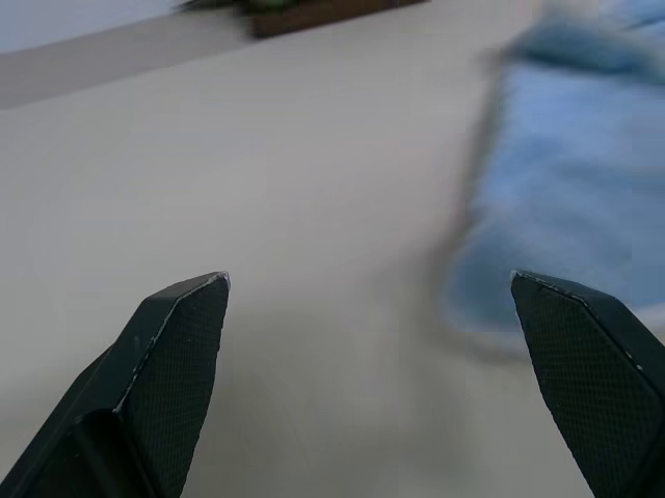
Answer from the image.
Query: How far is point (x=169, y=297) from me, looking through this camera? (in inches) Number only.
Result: 3.0
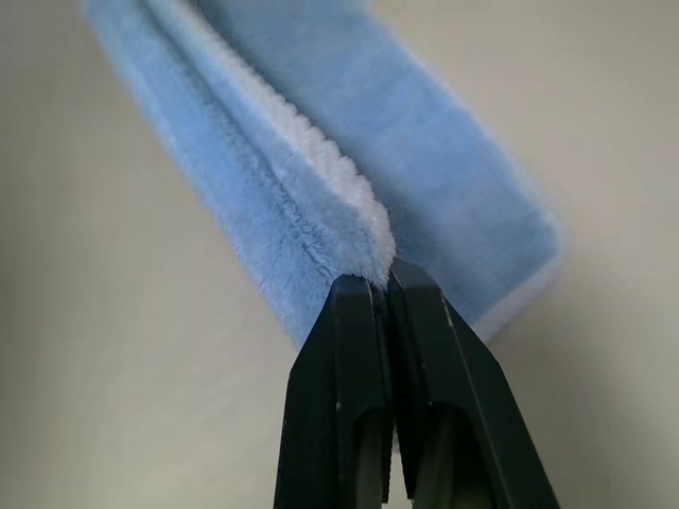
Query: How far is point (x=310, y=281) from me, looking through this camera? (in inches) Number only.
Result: 4.2
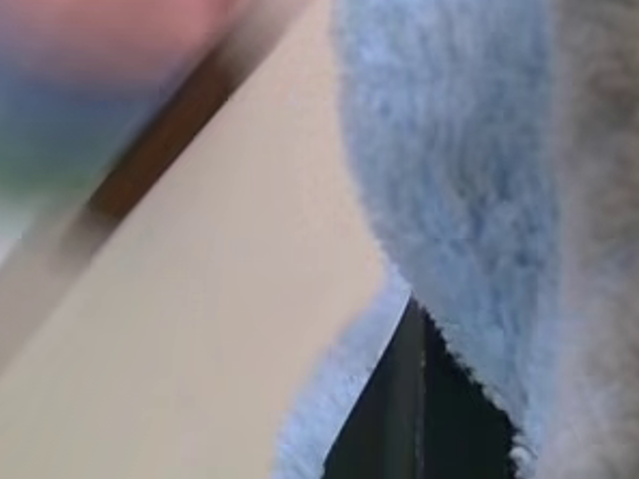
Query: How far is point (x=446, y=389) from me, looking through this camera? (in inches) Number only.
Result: 2.5
